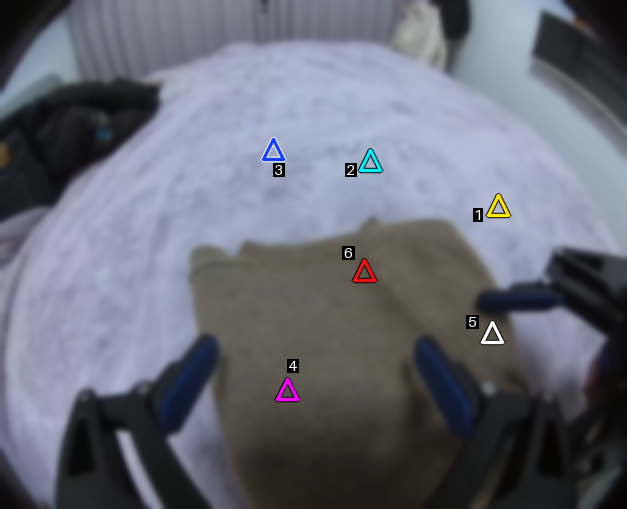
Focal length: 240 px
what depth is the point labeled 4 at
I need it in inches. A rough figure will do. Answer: Roughly 5 in
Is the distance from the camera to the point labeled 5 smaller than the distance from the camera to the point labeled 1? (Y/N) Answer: Y
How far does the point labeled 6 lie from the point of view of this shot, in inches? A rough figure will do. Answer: Roughly 7 in
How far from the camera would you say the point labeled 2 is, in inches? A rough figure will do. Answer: Roughly 12 in
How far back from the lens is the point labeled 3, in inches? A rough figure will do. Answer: Roughly 12 in
